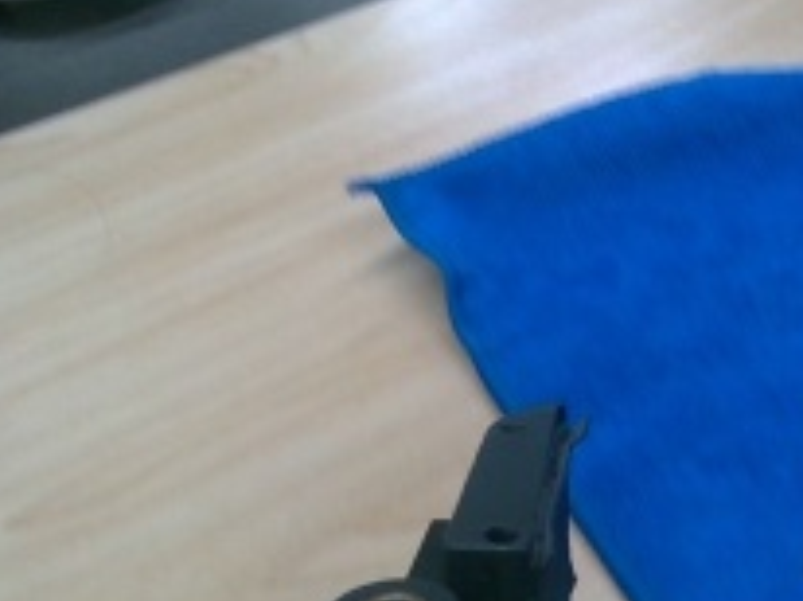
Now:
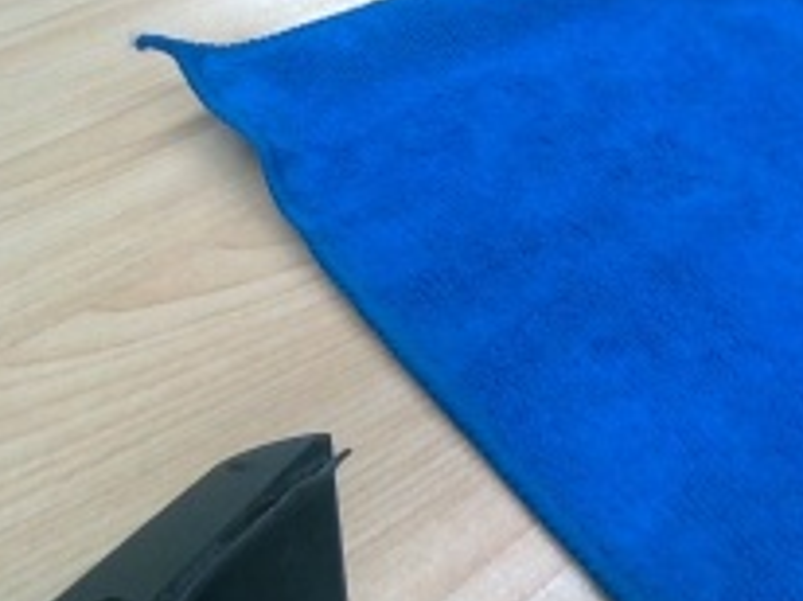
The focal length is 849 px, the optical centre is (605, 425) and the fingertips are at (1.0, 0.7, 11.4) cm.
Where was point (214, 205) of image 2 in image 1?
[407, 335]
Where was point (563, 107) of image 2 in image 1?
[701, 242]
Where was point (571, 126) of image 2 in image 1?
[704, 261]
